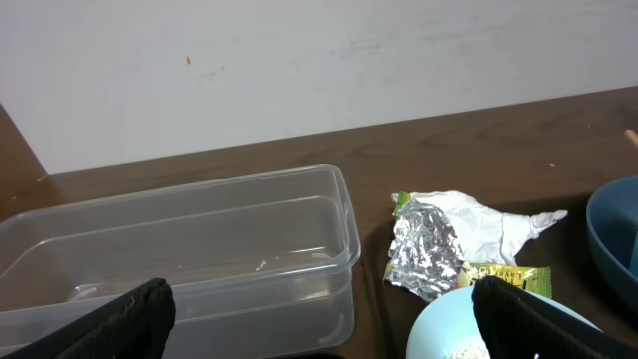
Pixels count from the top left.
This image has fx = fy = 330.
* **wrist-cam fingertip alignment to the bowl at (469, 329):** Right by 10.4 centimetres / down by 12.2 centimetres.
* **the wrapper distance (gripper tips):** 22.4 centimetres.
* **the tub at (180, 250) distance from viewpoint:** 34.4 centimetres.
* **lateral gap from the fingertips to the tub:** Left by 15.1 centimetres.
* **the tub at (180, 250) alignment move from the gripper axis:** Left by 15.1 centimetres / down by 14.7 centimetres.
